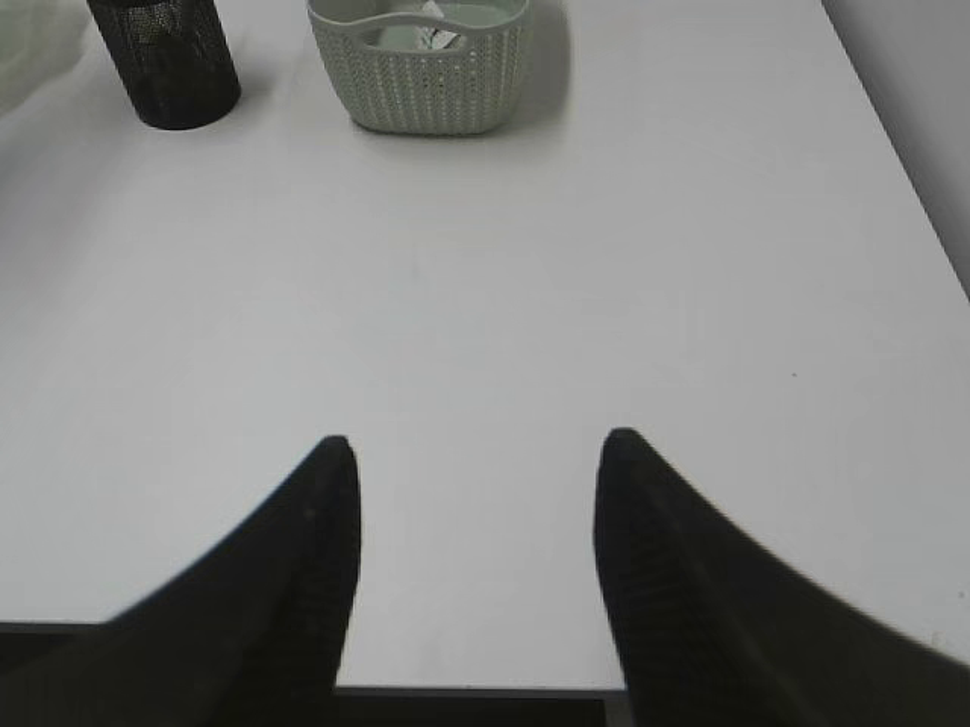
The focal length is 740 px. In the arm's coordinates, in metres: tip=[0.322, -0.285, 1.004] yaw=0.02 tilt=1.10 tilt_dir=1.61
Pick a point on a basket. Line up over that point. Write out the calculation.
Basket: pixel (396, 87)
Going straight down, the gripper lands: below the image
Offset right in the image: about -0.055 m
Offset up in the image: about 0.377 m
Image right, in the arm's axes = (cos(yaw), sin(yaw)) = (cos(0.02), sin(0.02)) = (1.000, 0.020)
Image up, in the arm's axes = (-sin(yaw), cos(yaw)) = (-0.020, 1.000)
Move = offset right * image right + offset up * image up = -0.055 * (1.000, 0.020) + 0.377 * (-0.020, 1.000) = (-0.063, 0.376) m
Goal = tip + move = (0.322, -0.285) + (-0.063, 0.376) = (0.259, 0.091) m
Distance to move = sqrt((-0.063)^2 + 0.376^2) = 0.381 m
Lined up to begin with (within 0.02 m)? 0.381 >= 0.02, so no
